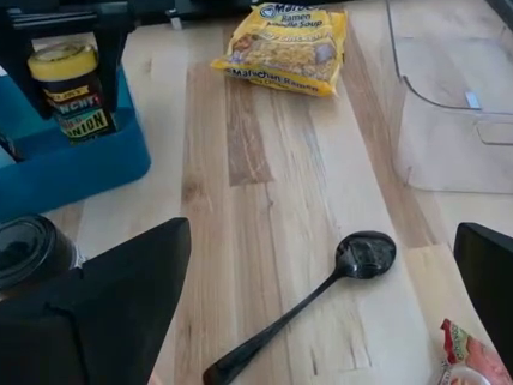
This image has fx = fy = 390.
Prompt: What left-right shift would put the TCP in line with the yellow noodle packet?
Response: Left by 1.4 centimetres.

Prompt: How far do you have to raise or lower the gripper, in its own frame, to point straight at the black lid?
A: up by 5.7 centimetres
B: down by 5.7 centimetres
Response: B

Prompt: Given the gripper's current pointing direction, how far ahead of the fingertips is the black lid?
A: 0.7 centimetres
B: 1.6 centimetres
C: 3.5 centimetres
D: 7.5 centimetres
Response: D

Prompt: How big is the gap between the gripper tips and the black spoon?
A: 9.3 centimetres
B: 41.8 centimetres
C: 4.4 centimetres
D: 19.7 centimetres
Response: D

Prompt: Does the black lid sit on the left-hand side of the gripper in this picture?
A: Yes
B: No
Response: A

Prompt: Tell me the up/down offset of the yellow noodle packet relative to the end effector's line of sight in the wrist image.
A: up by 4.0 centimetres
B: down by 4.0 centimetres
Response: A

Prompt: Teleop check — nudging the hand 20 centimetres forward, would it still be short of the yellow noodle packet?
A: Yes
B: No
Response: A

